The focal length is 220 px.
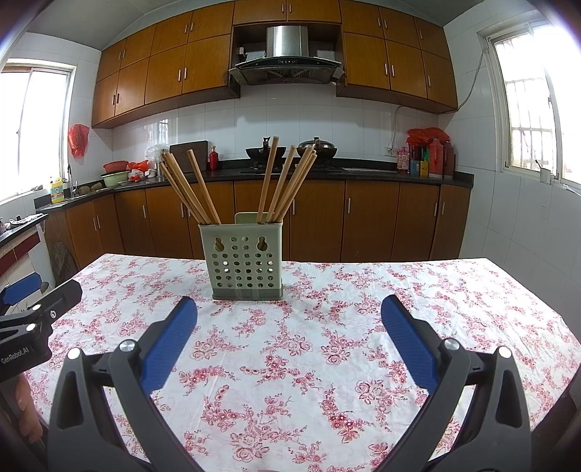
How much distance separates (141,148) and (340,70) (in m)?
2.089

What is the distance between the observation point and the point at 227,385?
213mm

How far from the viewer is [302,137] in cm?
186.5

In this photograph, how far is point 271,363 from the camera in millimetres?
251

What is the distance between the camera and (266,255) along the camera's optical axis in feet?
1.157

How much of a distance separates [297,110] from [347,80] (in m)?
0.562

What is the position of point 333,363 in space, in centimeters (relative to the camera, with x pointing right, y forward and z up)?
(5.6, 24.9, -16.2)

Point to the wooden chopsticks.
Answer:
(280, 182)

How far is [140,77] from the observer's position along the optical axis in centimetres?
129.5

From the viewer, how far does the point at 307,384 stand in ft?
0.717

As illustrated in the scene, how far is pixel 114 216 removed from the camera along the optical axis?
1498mm

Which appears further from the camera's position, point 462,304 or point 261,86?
point 261,86

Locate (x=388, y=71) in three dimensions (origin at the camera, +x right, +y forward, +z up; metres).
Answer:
(0.799, 1.306, 1.338)

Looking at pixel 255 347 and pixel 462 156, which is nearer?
pixel 255 347

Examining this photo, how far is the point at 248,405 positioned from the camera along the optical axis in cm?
18.8

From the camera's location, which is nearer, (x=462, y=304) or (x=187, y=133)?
(x=462, y=304)

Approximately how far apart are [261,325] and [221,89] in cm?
180.9

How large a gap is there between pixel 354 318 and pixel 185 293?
311 mm

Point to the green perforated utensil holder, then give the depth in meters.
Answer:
[247, 260], 0.354 meters
